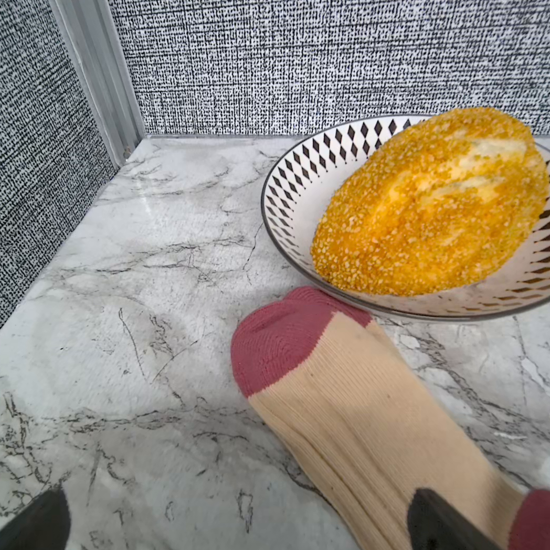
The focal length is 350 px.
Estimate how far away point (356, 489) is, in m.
0.155
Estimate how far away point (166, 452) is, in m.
0.187
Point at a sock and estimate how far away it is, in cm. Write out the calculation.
Location: (326, 380)
Opposite edges: (314, 482), (427, 391)
Apparent span = sqrt((427 - 314)**2 + (482 - 391)**2) = 145 px
Real span ~ 6.5 cm
Depth = focal length * real span / apparent span = 350 * 6.5 / 145 = 15.7 cm
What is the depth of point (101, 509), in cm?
17.4
